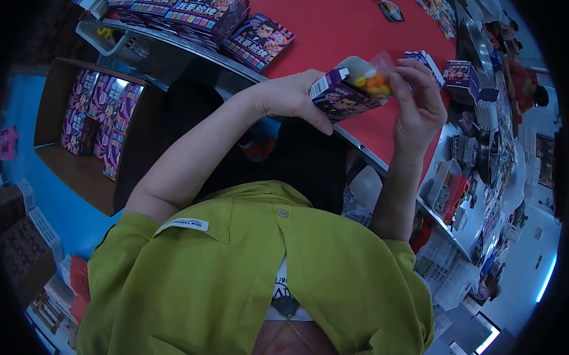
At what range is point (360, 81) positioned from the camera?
177 mm

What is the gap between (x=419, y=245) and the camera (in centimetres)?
94.3

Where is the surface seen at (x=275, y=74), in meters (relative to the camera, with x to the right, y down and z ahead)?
(-0.015, -0.174, 0.284)

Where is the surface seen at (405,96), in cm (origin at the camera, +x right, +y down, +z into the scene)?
(13.0, -8.6, 15.9)

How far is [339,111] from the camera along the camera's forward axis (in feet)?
0.763

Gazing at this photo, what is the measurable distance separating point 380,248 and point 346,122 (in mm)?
1131

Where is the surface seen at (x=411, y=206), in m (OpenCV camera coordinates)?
(0.205, 0.047, 0.254)

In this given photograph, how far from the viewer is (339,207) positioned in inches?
17.29

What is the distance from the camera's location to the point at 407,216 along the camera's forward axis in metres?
0.261

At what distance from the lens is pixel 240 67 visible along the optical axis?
0.873 ft

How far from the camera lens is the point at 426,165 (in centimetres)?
39.8

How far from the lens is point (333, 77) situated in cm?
17.1

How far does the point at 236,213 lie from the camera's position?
0.629 feet

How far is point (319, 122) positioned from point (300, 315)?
211 mm
